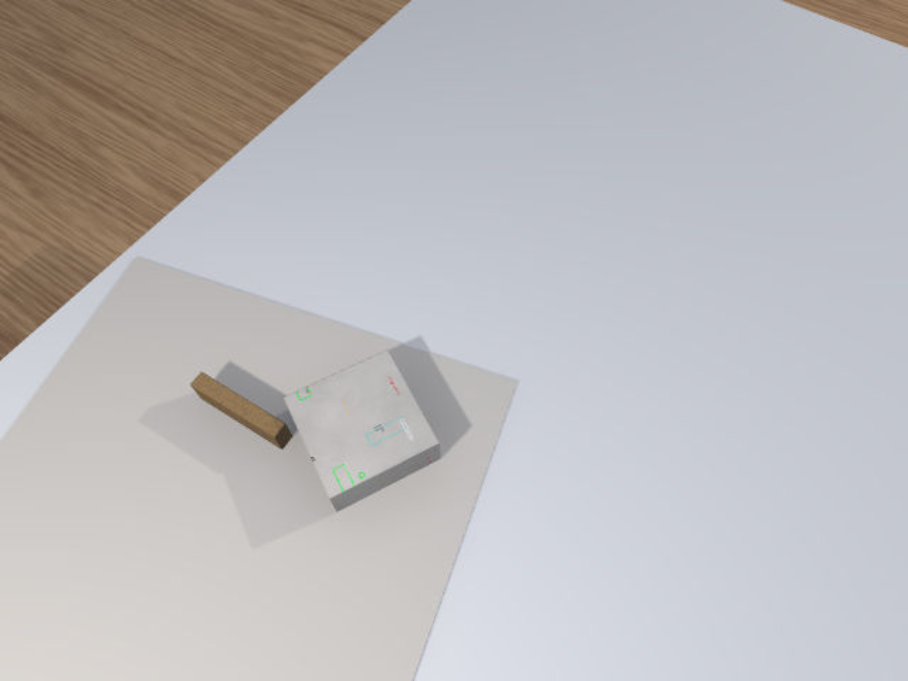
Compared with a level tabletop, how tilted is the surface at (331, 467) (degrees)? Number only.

0

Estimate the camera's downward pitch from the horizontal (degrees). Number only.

61

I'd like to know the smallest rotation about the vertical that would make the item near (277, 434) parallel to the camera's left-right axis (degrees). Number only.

31

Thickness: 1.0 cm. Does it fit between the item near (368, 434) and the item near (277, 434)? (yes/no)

no

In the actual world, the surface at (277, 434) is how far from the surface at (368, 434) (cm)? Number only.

6.2

